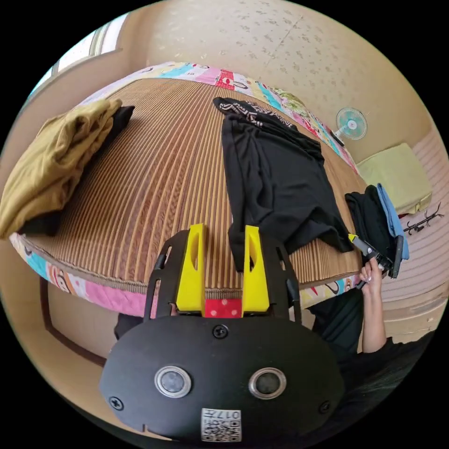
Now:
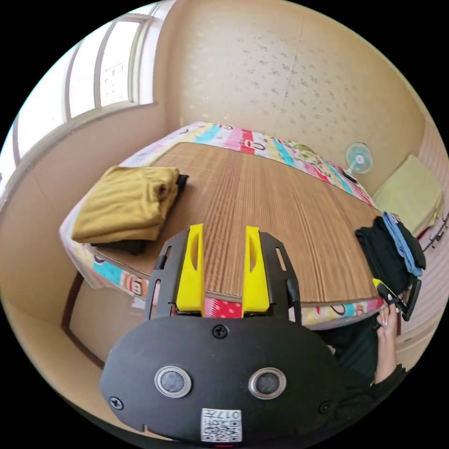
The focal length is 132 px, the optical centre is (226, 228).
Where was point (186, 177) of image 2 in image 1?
[131, 108]
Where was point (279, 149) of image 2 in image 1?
[265, 93]
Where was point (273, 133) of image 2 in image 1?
[258, 78]
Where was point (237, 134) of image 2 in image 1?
[214, 72]
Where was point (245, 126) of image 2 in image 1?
[225, 67]
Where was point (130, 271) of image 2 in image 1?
[52, 261]
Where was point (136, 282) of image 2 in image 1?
[59, 277]
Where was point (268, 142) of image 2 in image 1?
[252, 84]
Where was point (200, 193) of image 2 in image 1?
[149, 127]
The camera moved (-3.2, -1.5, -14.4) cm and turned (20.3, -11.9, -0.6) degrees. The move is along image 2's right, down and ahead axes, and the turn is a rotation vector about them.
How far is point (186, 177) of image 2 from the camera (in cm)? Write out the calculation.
Match in image 1: (131, 108)
Lens distortion: too large to triangulate
Depth by eye: about 45.9 cm
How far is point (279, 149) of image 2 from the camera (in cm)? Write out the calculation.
Match in image 1: (265, 93)
Lens distortion: too large to triangulate
Depth by eye: about 101.5 cm
